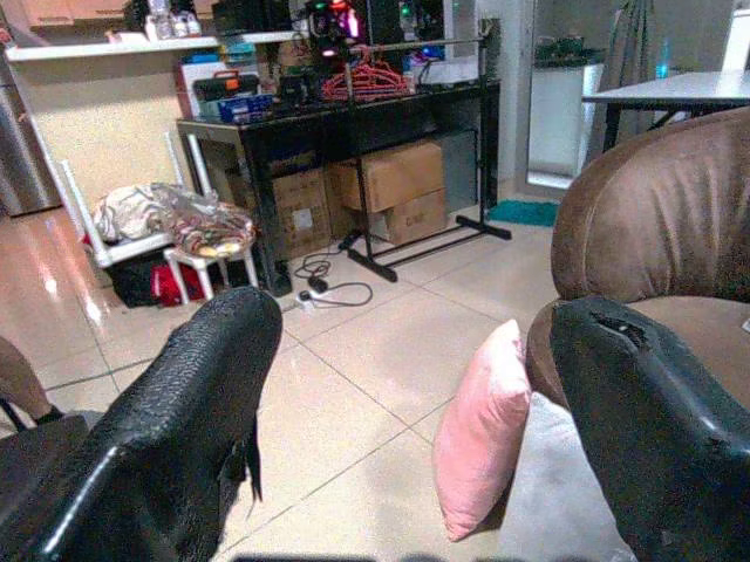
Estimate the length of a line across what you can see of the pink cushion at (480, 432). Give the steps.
Physical size: about 46.1 cm
Edge pixels: (450, 538), (513, 320)
Apparent size = sqrt((513 - 450)^2 + (538 - 320)^2) = 227 px
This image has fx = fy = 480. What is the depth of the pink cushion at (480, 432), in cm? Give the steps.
Distance = focal length * physical size / apparent size = 480 * 46.1 / 227 = 97.5 cm
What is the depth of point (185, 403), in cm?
6.4
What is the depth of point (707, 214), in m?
0.935
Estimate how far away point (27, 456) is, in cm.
86.2
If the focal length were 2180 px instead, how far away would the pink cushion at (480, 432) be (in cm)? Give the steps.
Distance = focal length * physical size / apparent size = 2180 * 46.1 / 227 = 442.7 cm
